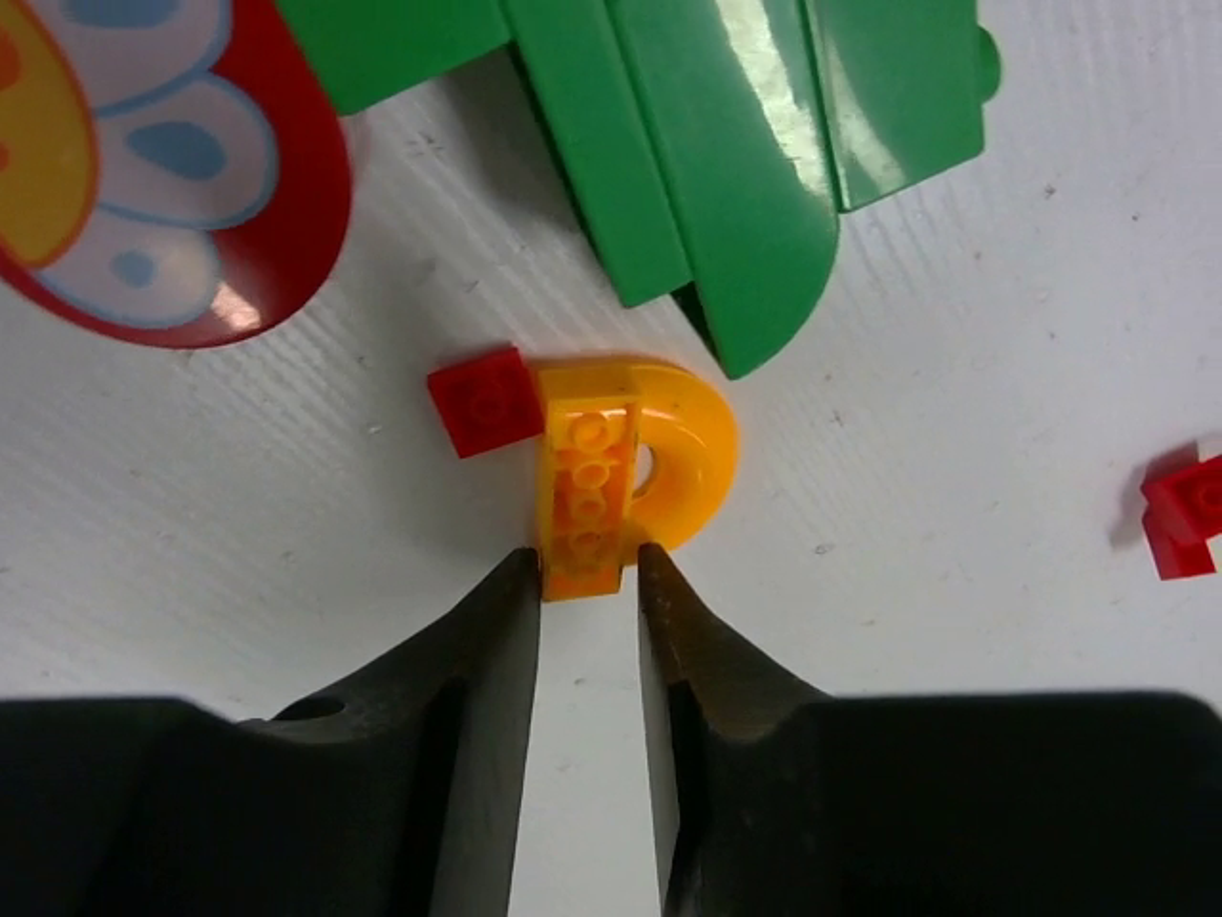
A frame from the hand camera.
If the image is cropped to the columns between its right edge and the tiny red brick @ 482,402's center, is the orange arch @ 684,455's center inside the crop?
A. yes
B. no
A. yes
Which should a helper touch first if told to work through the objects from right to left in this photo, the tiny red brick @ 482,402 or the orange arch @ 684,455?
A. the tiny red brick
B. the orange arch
B. the orange arch
